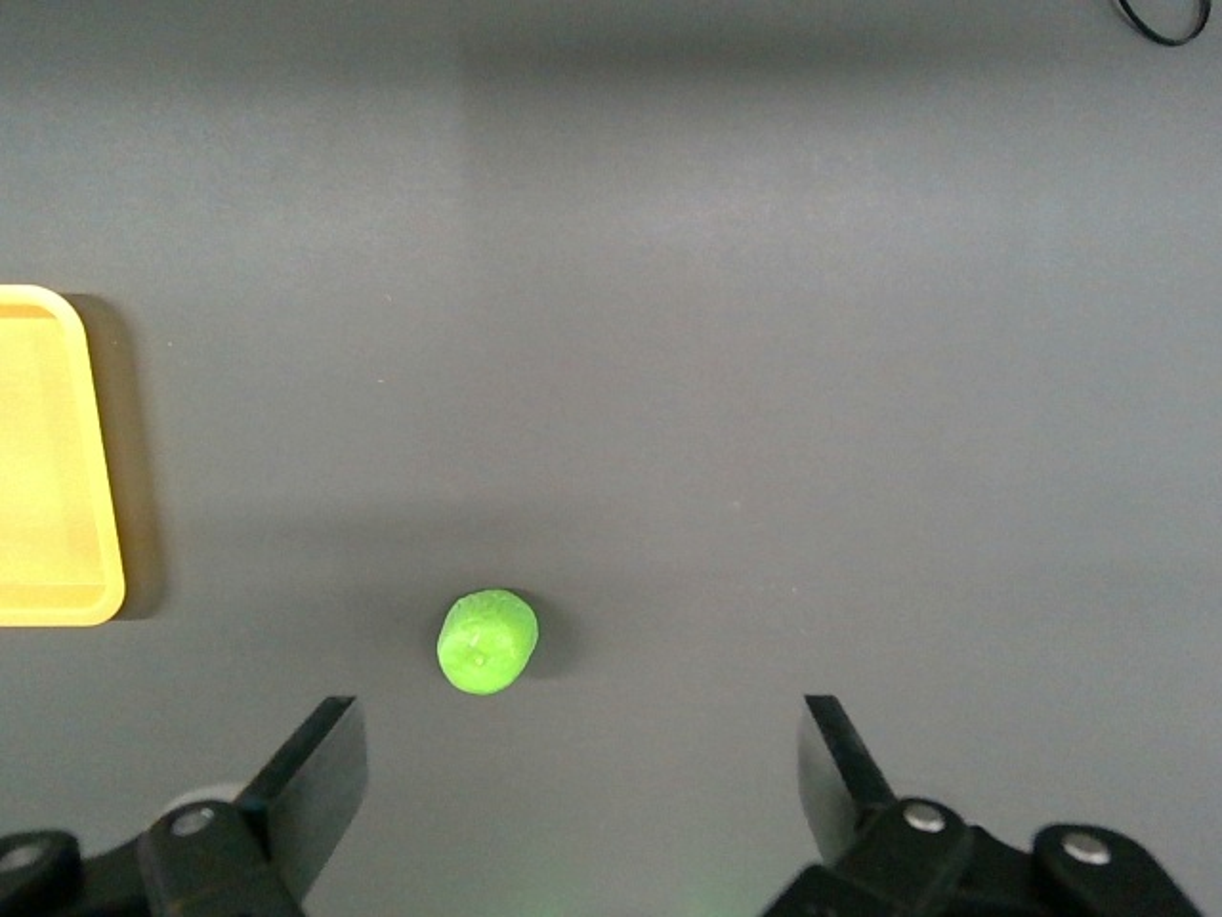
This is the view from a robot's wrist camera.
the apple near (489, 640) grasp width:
0.07 meters
